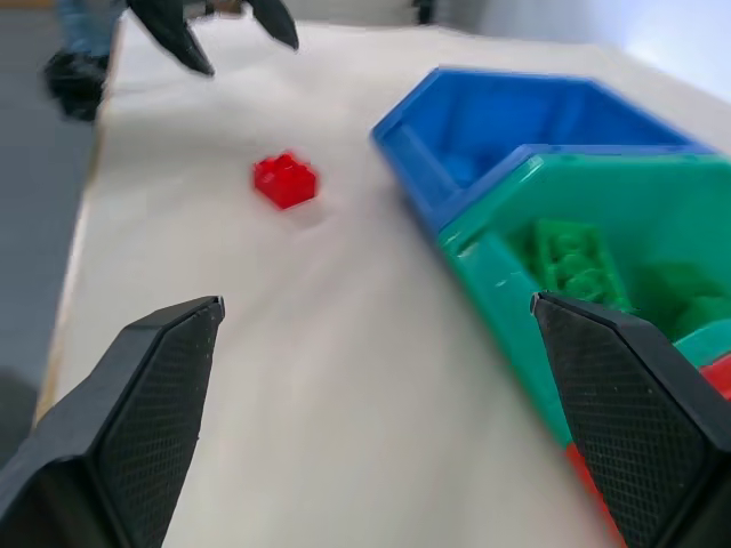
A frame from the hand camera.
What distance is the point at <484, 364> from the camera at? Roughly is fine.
219 millimeters
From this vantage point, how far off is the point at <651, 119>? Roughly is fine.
299 millimeters
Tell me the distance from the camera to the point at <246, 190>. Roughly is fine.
305 millimeters
